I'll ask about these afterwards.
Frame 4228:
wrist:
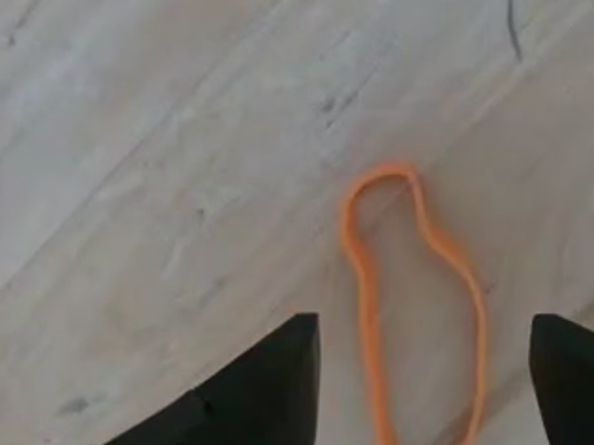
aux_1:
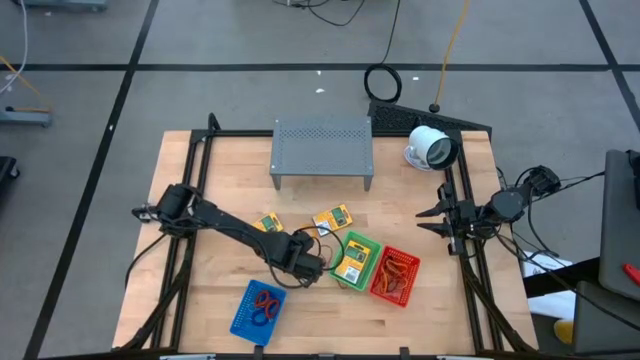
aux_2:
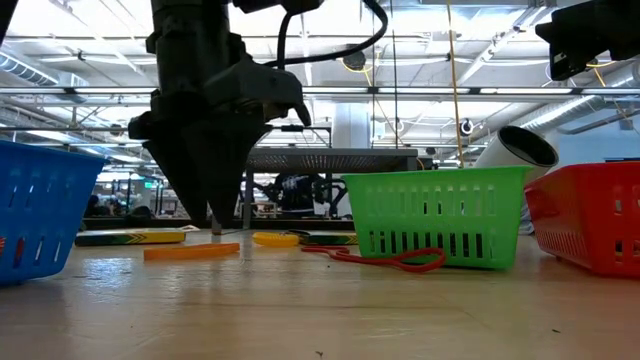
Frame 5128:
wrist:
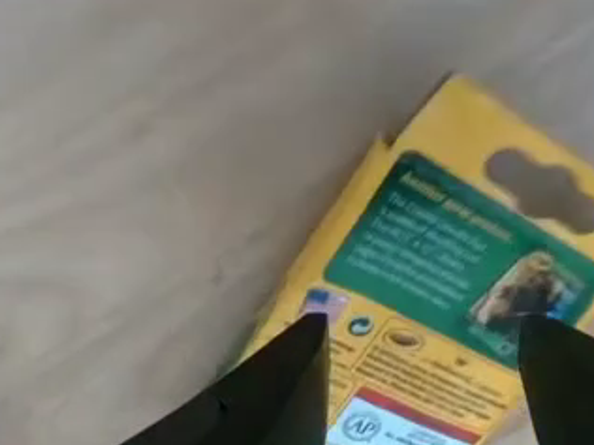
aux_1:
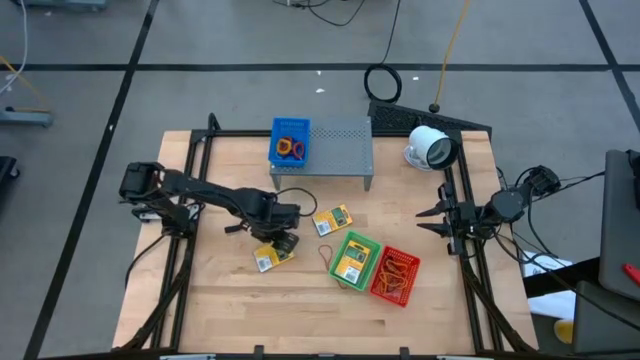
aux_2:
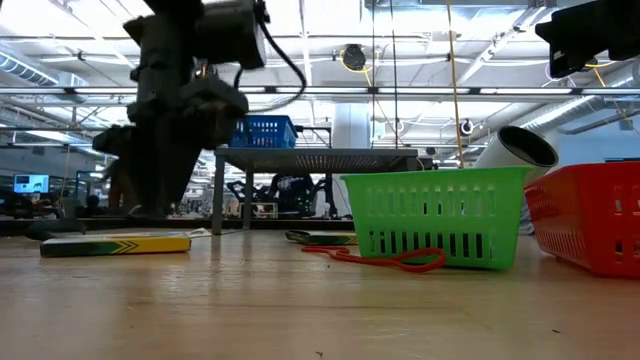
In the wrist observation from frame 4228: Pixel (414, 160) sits 126 millimeters from the camera.
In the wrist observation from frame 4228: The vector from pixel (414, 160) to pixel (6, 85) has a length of 88 millimeters.
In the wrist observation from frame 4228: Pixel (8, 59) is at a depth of 136 millimeters.
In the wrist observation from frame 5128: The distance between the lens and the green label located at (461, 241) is 127 millimeters.
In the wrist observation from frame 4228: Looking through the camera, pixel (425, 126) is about 125 millimeters away.
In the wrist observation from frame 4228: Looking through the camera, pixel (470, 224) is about 126 millimeters away.
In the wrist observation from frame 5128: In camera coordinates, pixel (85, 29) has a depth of 113 millimeters.
